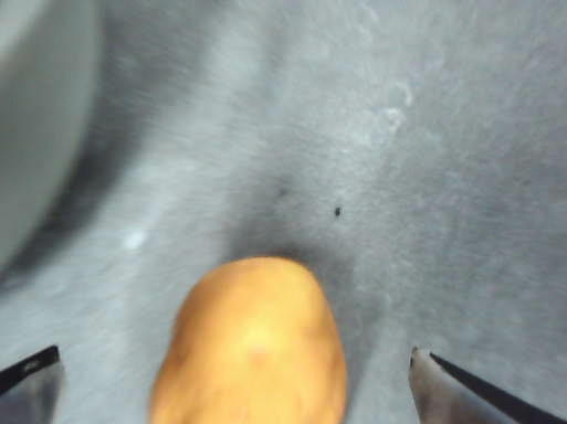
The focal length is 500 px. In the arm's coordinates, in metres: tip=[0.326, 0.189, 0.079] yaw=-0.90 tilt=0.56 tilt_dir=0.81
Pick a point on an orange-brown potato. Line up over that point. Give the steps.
Orange-brown potato: at (248, 394)
Going straight down, the gripper lands at: (238, 359)
Offset right in the picture ~ 0.002 m
Offset up in the picture ~ -0.008 m
Picture right, in the arm's axes = (cos(yaw), sin(yaw)) = (cos(-0.90), sin(-0.90)) = (0.622, -0.783)
Picture up, in the arm's axes = (-sin(yaw), cos(yaw)) = (0.783, 0.622)
Move = offset right * picture right + offset up * picture up = 0.002 * (0.622, -0.783) + (-0.008) * (0.783, 0.622) = (-0.005, -0.007) m
Target = tip + move = (0.326, 0.189) + (-0.005, -0.007) = (0.321, 0.182) m
Distance to move = sqrt((-0.005)**2 + (-0.007)**2) = 0.009 m
Lined up to begin with (within 0.02 m)? 0.009 < 0.02, so yes
